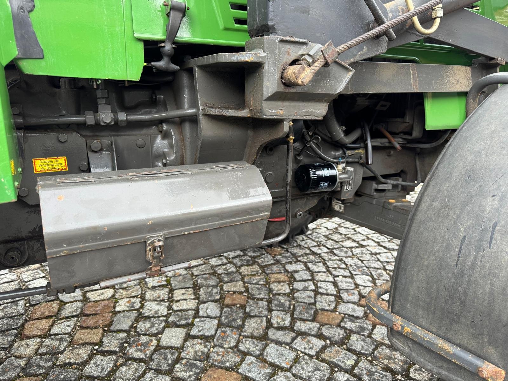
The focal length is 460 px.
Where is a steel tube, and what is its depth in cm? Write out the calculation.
Location: (139, 275)
Endpoints: (99, 285), (189, 264)
Size in the image = sqrt((189 - 99)**2 + (285 - 264)**2) = 92 px
Real size ~ 21.6 cm
Depth = focal length * real size / size in the image = 460 * 21.6 / 92 = 108.0 cm
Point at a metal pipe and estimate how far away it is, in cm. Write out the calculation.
Location: (287, 192)
Endpoints: (279, 241), (292, 125)
Size in the image = sqrt((292 - 279)**2 + (241 - 125)**2) = 117 px
Real size ~ 32.7 cm
Depth = focal length * real size / size in the image = 460 * 32.7 / 117 = 128.6 cm
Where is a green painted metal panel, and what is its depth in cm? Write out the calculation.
Location: (444, 110)
Endpoints: (425, 116), (465, 103)
Size in the image = sqrt((465 - 425)**2 + (116 - 103)**2) = 42 px
Real size ~ 14.0 cm
Depth = focal length * real size / size in the image = 460 * 14.0 / 42 = 153.3 cm
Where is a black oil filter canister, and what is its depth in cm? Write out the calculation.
Location: (316, 177)
Endpoints: (294, 179), (338, 175)
Size in the image = sqrt((338 - 294)**2 + (179 - 175)**2) = 44 px
Real size ~ 14.9 cm
Depth = focal length * real size / size in the image = 460 * 14.9 / 44 = 155.8 cm
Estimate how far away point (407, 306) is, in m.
0.97
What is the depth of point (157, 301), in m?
1.77
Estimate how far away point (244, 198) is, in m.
1.11
